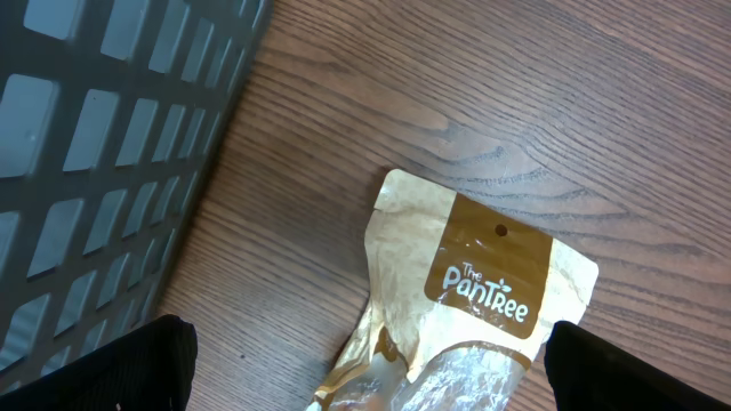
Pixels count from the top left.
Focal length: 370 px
> Could you work out how far sideways the hand needs to shift to line up with the grey plastic basket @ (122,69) (cm)? Just the number. Use signs: + is left.
7.2
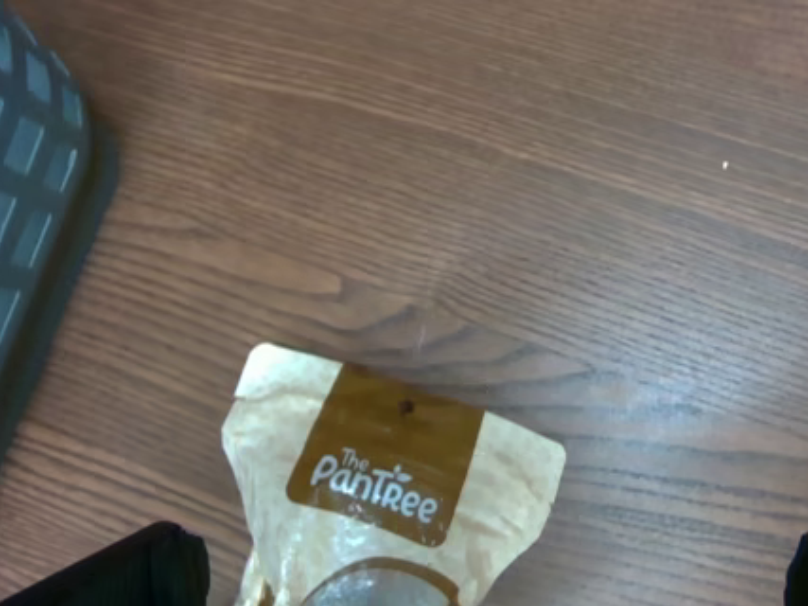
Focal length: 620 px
> Could you work out how far sideways the hand needs to shift to line up with the brown Pantree pouch (cm)? Just the number. Count left as positive.
3.7
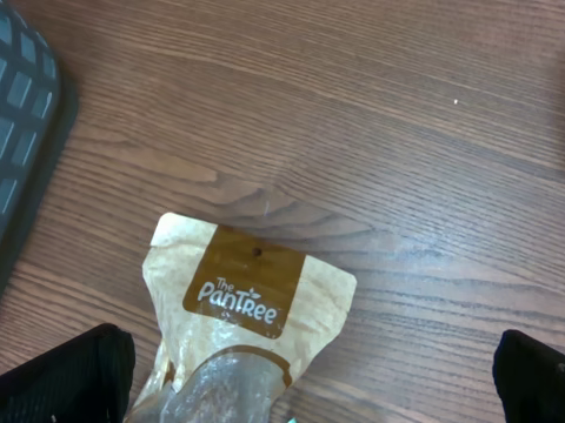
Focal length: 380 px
> Could you work out how far sideways the hand needs to shift to line up with the grey basket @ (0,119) (cm)? Just the number. Count left as positive.
19.3
